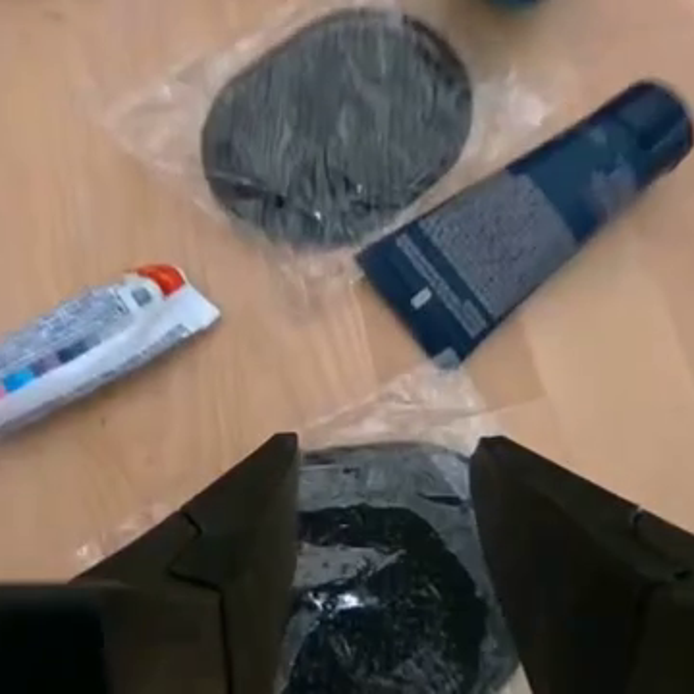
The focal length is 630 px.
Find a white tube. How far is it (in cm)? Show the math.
Pixel: (41, 367)
Edges: (19, 332), (59, 407)
Size in the image = √((59 − 19)² + (407 − 332)²) = 85 px
Actual size ≈ 2.4 cm
Depth = focal length × actual size / size in the image = 630 × 2.4 / 85 = 17.8 cm
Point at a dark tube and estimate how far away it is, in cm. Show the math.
Pixel: (533, 214)
Edges: (398, 317), (675, 95)
Size in the image = √((675 − 398)² + (317 − 95)²) = 355 px
Actual size ≈ 10.9 cm
Depth = focal length × actual size / size in the image = 630 × 10.9 / 355 = 19.3 cm
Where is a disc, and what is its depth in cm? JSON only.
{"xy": [378, 561], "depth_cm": 17.7}
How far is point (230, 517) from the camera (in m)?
0.073
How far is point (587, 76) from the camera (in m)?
0.222
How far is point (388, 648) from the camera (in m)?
0.171
